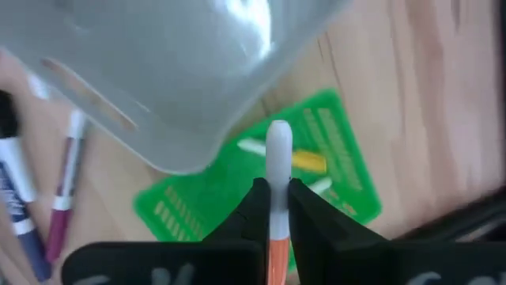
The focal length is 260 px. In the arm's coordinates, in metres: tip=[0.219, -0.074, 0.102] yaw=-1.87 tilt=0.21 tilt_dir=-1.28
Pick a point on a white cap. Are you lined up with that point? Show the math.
White cap: at (277, 171)
Going straight down, the gripper lands at: (243, 133)
Error right in the image ≈ -0.003 m
Error up in the image ≈ 0.011 m (measured parallel to the ground, though from here the point appears below the landing spot)
Image right, in the arm's axes = (cos(yaw), sin(yaw)) = (cos(-1.87), sin(-1.87)) = (-0.295, -0.956)
Image up, in the arm's axes = (-sin(yaw), cos(yaw)) = (0.956, -0.295)
Move = error right · image right + error up · image up = -0.003 · (-0.295, -0.956) + 0.011 · (0.956, -0.295) = (0.011, 0.000) m
New position = tip + move = (0.219, -0.074) + (0.011, 0.000) = (0.230, -0.074) m
Length of the move = √(0.011² + 0.000²) = 0.011 m
Lined up (within 0.02 m)? 0.011 < 0.02, so yes
